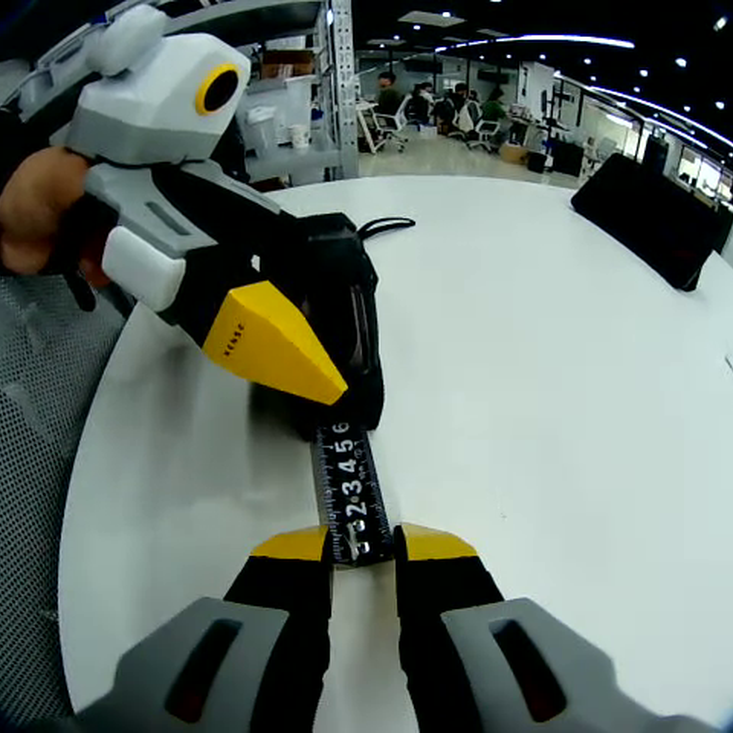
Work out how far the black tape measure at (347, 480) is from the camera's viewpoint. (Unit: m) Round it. 0.13 m.
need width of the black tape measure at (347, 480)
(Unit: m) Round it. 0.02 m.
